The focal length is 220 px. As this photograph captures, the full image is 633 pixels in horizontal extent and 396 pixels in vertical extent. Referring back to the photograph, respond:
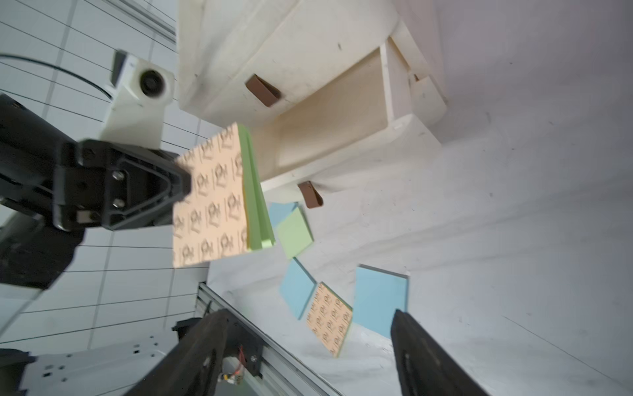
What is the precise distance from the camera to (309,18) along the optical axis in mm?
180

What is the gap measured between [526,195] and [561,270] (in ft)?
0.228

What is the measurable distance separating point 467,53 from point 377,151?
221 millimetres

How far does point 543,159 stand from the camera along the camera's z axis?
222mm

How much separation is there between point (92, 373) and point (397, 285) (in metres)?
0.460

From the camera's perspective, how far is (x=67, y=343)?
0.551 m

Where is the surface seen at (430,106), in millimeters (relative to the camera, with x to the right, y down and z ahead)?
(157, -110, 283)

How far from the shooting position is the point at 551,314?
20.1 centimetres

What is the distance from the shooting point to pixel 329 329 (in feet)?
1.194

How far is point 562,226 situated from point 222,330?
297 mm

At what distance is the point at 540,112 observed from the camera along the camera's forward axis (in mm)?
231

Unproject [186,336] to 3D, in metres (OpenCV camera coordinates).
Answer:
(-0.042, 0.045, 0.077)

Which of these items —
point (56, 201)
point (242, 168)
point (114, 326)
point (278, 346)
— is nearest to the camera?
point (242, 168)

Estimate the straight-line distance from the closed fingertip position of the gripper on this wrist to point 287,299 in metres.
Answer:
0.381

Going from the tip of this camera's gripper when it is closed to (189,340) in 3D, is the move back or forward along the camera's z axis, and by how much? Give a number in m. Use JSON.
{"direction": "back", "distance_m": 0.020}

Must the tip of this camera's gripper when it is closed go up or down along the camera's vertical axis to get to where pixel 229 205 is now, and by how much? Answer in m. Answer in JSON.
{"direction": "up", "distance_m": 0.047}

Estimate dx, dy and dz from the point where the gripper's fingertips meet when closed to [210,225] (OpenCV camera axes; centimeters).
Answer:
(-6.2, -3.5, 4.4)

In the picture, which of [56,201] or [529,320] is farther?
[529,320]

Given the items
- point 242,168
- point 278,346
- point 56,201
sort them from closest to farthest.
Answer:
1. point 242,168
2. point 56,201
3. point 278,346

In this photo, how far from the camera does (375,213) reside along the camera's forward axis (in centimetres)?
34.6

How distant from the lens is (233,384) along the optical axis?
52.0 centimetres

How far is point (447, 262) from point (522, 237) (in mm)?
74

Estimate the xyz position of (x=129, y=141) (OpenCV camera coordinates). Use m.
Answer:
(-0.141, -0.042, 0.174)

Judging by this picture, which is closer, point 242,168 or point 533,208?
point 242,168

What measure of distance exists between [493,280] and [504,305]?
22 mm

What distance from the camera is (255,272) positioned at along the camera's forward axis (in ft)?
1.788

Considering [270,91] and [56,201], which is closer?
[56,201]
